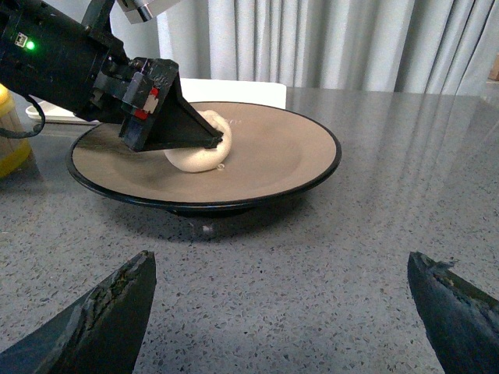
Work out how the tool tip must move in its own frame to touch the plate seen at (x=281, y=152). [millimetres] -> Right: 21 mm, down: 48 mm, forward: 201 mm
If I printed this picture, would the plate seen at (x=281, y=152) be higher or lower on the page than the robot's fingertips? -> Higher
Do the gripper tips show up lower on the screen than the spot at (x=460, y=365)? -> No
